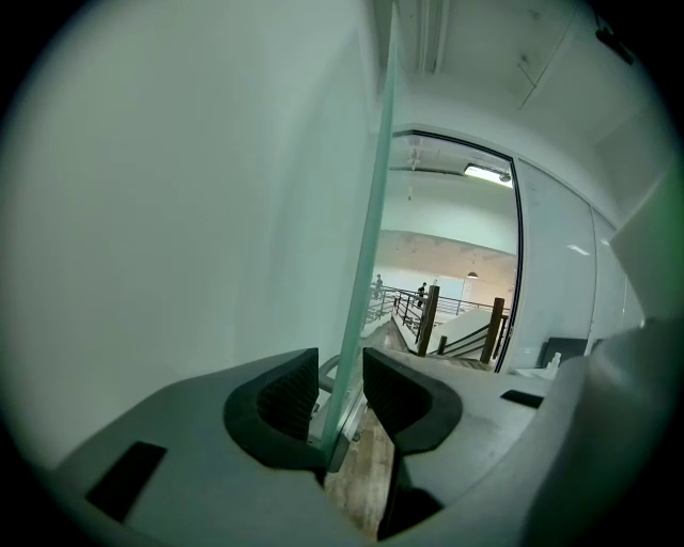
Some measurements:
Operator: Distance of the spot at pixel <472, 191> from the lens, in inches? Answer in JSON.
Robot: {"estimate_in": 89}
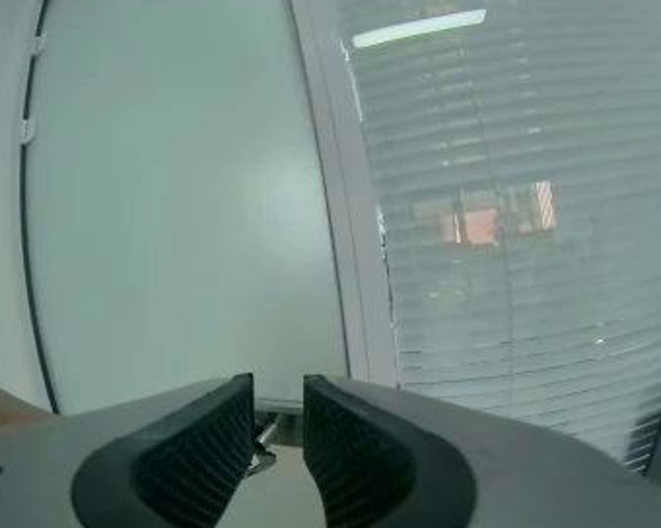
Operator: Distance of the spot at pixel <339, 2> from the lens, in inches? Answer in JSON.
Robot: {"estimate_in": 13}
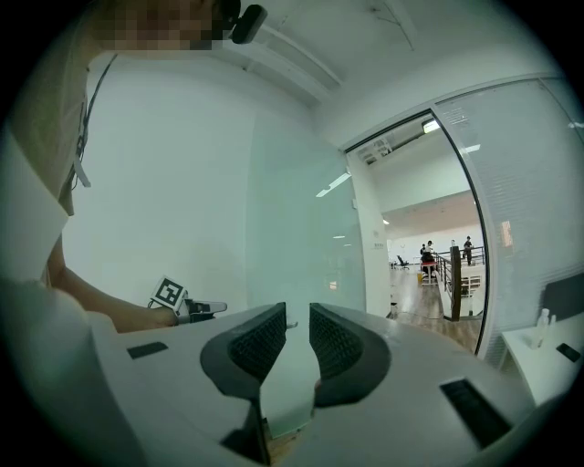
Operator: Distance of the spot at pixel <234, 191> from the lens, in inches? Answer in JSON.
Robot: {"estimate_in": 26}
